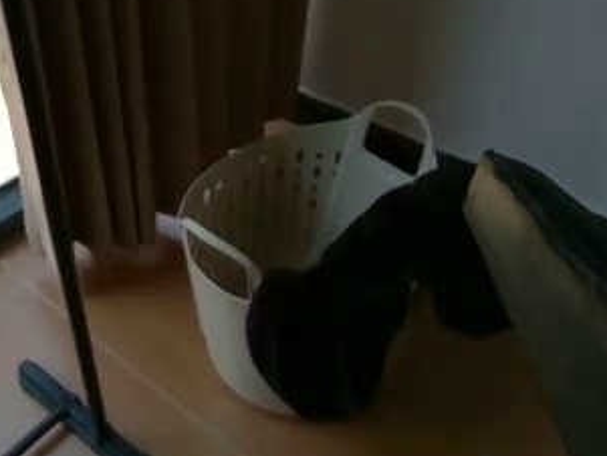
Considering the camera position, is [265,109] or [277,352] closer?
[277,352]

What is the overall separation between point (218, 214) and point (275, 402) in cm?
33.1

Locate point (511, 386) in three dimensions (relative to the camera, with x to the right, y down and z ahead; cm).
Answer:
(35.4, 27.7, 124.8)

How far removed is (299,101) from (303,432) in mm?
934

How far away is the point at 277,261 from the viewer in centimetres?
133.1

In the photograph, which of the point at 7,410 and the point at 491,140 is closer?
the point at 7,410

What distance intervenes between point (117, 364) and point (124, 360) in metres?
0.01

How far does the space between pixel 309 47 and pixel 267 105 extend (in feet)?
0.61

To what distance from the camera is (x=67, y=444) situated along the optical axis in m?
1.05

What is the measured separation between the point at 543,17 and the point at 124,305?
38.63 inches

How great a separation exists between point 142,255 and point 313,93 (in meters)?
0.66

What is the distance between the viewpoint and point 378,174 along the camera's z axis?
1200 mm

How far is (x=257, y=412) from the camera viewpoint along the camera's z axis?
1.15 m

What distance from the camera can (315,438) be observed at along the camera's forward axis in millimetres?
1123

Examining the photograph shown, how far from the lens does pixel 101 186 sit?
48.03 inches

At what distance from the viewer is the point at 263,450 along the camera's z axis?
1.09 metres

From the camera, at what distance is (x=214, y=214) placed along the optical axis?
1144 millimetres

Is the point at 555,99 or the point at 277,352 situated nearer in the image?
the point at 277,352

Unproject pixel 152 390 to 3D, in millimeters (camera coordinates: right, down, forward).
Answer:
(-269, 289, 1153)

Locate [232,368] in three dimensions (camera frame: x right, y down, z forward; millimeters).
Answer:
(-118, 228, 1080)

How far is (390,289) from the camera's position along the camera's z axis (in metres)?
0.93
